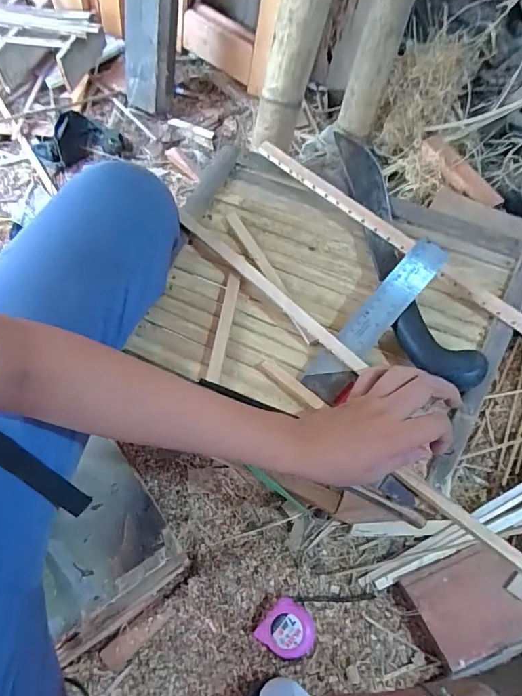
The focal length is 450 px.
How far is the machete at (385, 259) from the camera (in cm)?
50.6
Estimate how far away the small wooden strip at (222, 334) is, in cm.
50.4
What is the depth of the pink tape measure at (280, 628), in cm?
70.7
